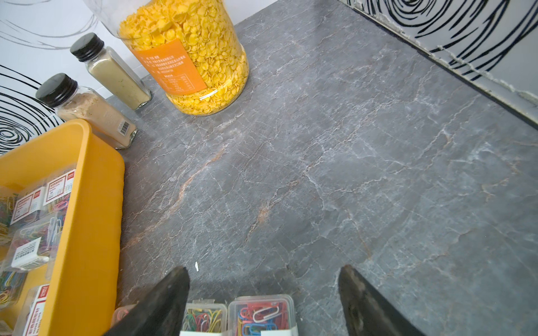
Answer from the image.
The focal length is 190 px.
20 millimeters forward along the gripper axis — would that still leave it short of the yellow storage box seen at (81, 299)? Yes.
how far left right up down to get on the yellow storage box seen at (81, 299) 156 millimeters left; 77 millimeters down.
